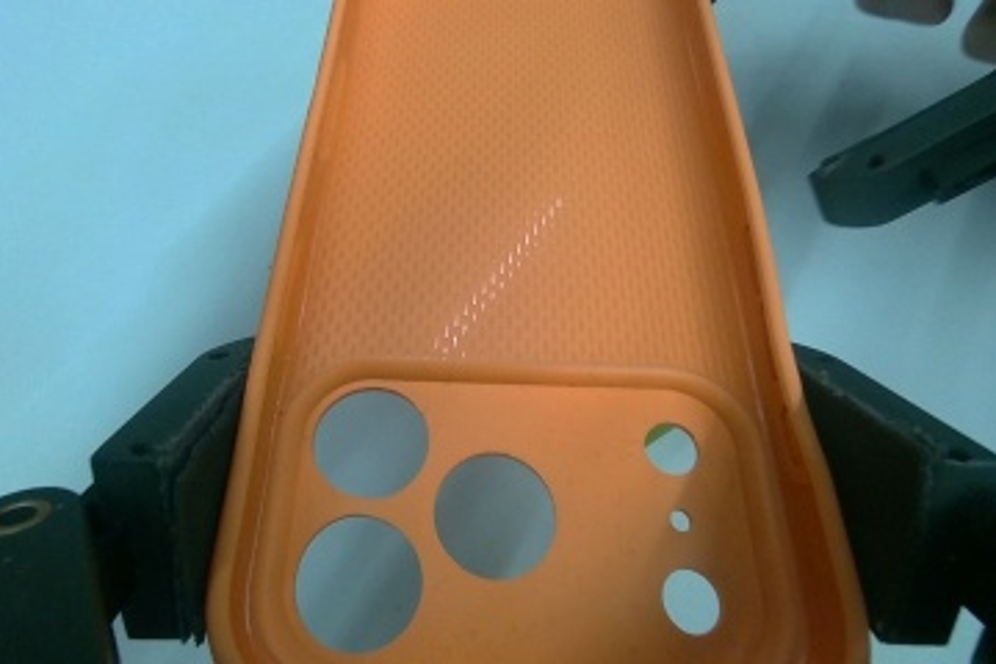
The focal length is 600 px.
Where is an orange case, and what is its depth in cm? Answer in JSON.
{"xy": [524, 269], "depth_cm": 9.5}
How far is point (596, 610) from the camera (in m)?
0.07
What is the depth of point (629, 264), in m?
0.10
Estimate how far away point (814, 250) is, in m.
0.20
